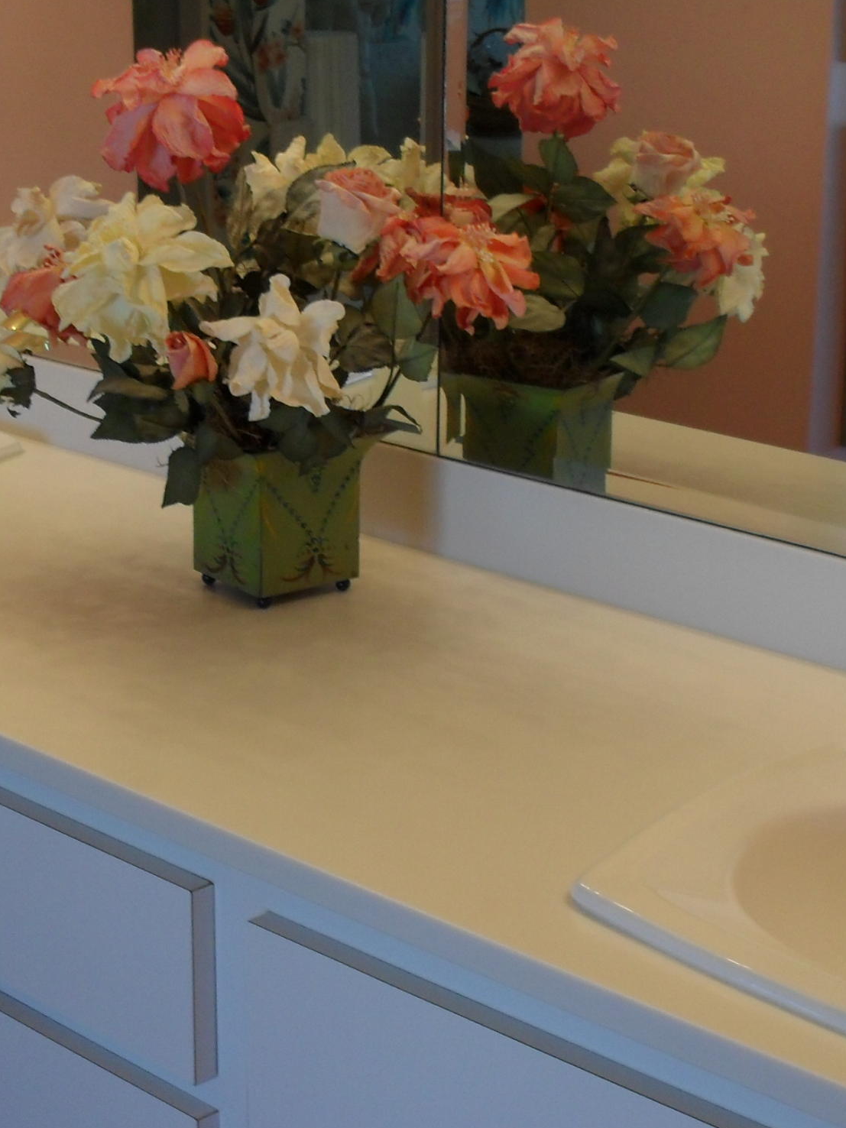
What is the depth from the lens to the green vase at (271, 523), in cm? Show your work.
Edges: (193, 523), (359, 523)
True span parallel to the image plane ~ 14.2 cm
Span in the image = 359 - 193 = 166 px
Focal length ~ 2320 px
Depth = focal length * true span / span in the image = 2320 * 14.2 / 166 = 198.5 cm
